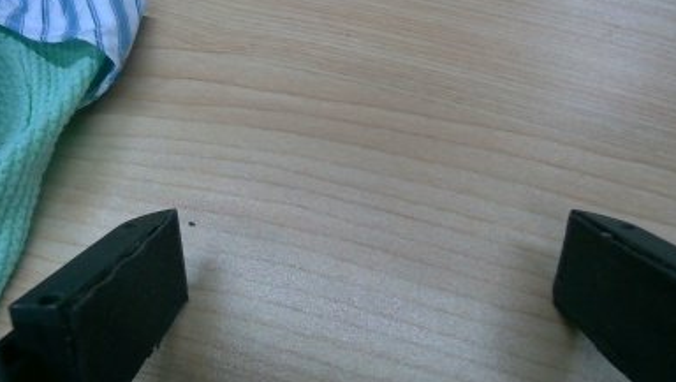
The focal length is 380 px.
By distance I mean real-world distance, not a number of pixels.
range point column 293, row 282 to point column 493, row 381 = 5.1 centimetres
3D distance between point column 286, row 198 and point column 662, row 257 = 8.1 centimetres
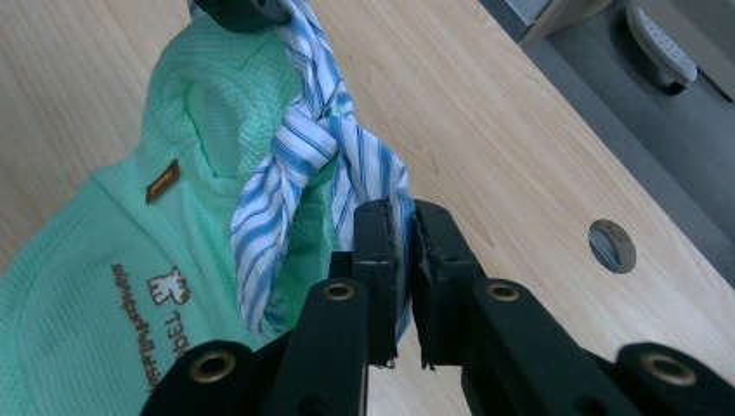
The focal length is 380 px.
range point column 586, row 92 to point column 84, row 129 = 142.1 centimetres
3D distance between point column 669, row 58 and point column 401, row 233 = 169.9 centimetres
